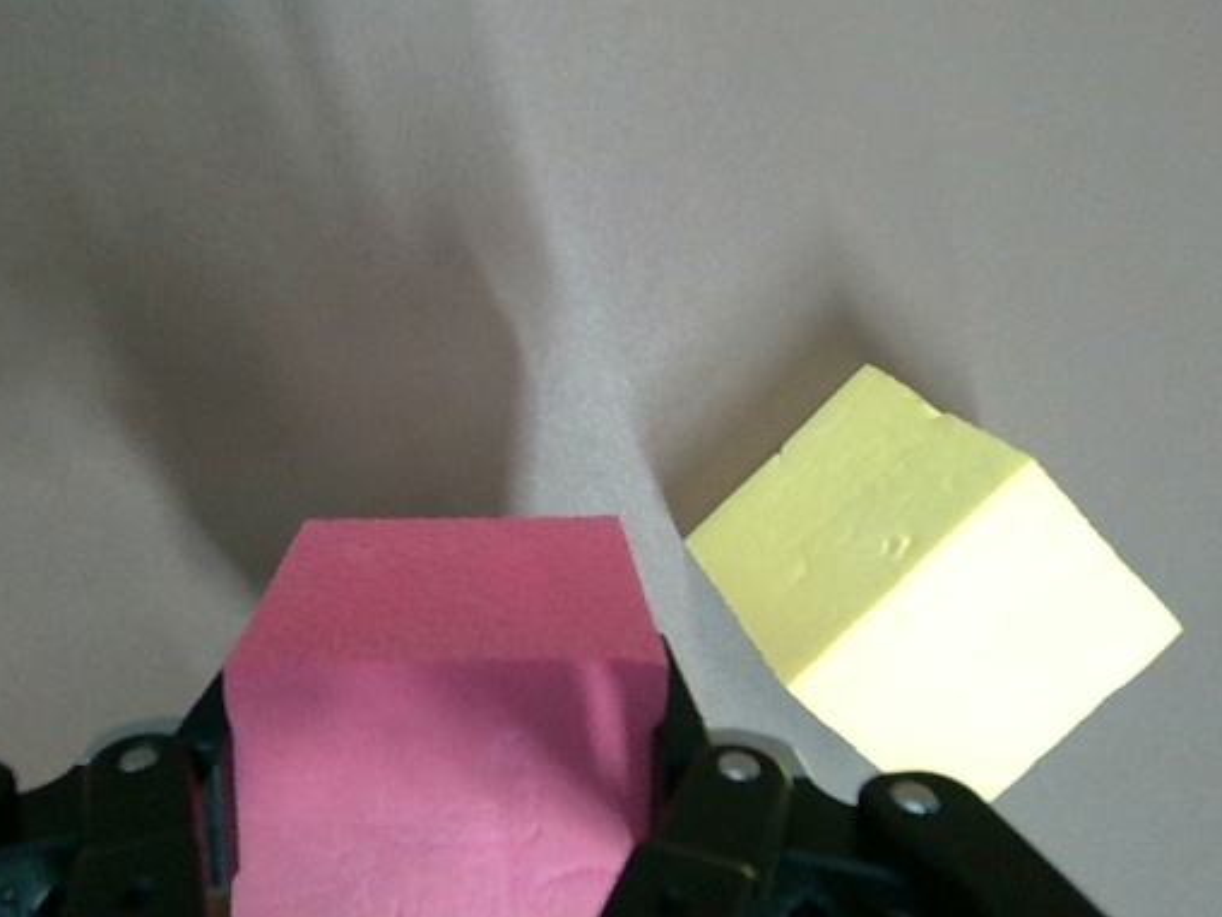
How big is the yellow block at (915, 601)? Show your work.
Physical size ≈ 6.2 cm
Edge pixels: (806, 706), (1048, 475)
Size in pixels = √((1048 − 806)² + (706 − 475)²) = 335 px
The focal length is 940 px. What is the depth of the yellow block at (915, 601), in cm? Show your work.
Depth = focal length × physical size ÷ size in pixels = 940 × 6.2 ÷ 335 = 17.4 cm
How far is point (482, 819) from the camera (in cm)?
12.7
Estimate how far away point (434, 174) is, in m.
0.193
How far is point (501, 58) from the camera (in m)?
0.189
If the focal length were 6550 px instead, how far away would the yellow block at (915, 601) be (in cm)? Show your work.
Depth = focal length × physical size ÷ size in pixels = 6550 × 6.2 ÷ 335 = 121.2 cm
